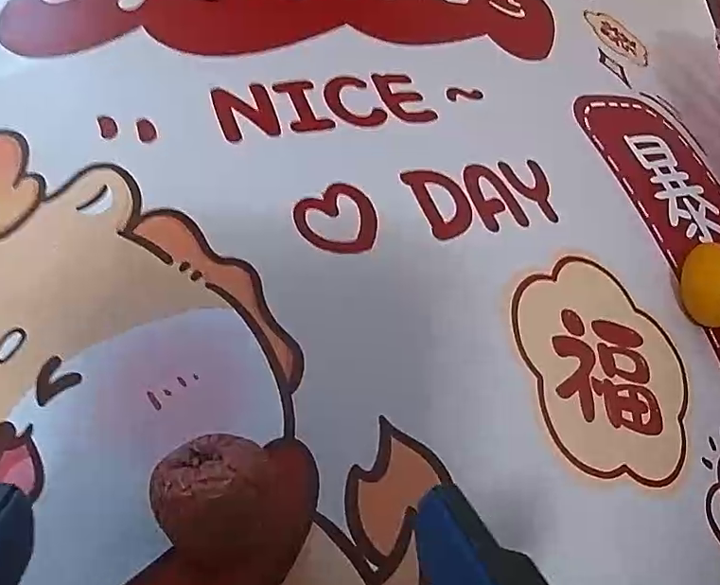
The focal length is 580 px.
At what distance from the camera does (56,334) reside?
0.493ft

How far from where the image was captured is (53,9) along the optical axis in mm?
227

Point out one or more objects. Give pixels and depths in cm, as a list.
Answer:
- wrinkled red date [221,499]: 11.4 cm

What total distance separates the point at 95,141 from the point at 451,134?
0.464 ft

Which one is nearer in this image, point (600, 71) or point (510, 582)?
point (510, 582)

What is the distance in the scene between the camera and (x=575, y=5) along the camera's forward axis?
0.35 meters

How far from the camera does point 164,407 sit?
14.9cm

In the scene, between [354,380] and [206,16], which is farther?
[206,16]

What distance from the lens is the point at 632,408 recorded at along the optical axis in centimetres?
19.3

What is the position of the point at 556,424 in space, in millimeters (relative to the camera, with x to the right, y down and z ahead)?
(66, 41, 180)

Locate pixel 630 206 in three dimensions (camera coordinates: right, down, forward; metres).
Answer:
(0.128, -0.041, 0.249)

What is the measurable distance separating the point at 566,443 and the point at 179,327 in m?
0.13

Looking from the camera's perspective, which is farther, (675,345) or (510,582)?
(675,345)

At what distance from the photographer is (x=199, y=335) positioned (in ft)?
0.53

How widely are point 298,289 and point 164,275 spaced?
0.136 feet

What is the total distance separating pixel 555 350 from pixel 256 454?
0.12 m

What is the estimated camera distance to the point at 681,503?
180mm

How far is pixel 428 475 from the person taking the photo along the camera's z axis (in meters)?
0.16
